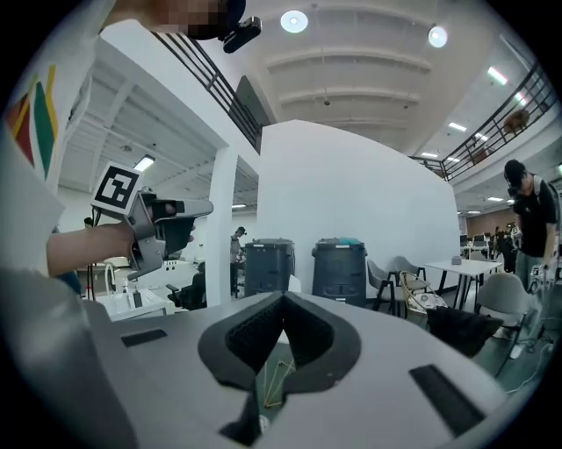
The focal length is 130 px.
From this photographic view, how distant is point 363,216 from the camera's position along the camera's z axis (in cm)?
188.1

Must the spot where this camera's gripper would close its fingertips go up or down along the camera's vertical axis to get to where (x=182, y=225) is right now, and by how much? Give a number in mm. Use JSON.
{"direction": "up", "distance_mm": 52}

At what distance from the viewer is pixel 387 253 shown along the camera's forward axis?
5.633 feet

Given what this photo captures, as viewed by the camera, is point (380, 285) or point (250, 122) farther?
point (250, 122)

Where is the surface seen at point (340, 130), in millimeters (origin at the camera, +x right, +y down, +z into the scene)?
(1107, -1847, 2138)

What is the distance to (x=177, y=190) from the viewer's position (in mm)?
3350

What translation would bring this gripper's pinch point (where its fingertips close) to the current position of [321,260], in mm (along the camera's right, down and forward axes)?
(413, 313, 1235)

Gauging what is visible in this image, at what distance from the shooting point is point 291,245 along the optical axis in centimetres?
160.7

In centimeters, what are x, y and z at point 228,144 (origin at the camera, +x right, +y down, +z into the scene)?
(-74.3, -111.0, 157.9)

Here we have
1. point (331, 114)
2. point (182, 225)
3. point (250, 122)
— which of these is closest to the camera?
point (182, 225)

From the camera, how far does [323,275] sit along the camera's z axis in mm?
1302

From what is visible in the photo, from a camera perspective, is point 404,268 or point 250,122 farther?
point 250,122

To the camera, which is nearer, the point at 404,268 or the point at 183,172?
the point at 404,268

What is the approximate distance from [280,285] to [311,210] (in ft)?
4.08

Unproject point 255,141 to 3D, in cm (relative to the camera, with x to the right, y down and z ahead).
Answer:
(-62.7, -187.5, 265.4)

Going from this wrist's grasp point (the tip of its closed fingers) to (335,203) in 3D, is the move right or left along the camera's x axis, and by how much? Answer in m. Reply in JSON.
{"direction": "right", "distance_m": 0.830}

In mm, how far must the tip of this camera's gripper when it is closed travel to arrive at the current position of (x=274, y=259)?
1368

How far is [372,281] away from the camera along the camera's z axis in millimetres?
1249

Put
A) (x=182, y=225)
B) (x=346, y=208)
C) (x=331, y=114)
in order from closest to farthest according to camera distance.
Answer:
1. (x=182, y=225)
2. (x=346, y=208)
3. (x=331, y=114)

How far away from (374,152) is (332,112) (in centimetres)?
376.5

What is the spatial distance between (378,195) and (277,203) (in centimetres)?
170.4

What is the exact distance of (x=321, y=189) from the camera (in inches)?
82.47

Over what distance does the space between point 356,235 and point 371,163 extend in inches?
50.39

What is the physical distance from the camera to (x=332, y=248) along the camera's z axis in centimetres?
128.7

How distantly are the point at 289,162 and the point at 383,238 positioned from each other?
205.2cm

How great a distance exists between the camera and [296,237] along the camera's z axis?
2124mm

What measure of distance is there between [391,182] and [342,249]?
162.6cm
